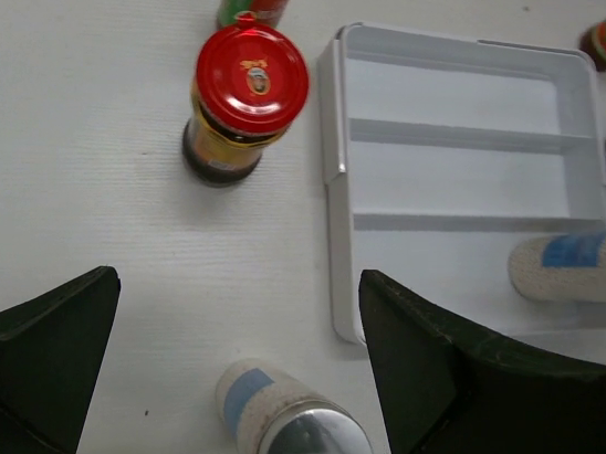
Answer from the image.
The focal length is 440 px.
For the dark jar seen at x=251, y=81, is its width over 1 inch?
yes
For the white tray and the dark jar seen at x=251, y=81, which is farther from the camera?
the white tray
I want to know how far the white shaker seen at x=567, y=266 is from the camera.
approximately 13.9 inches
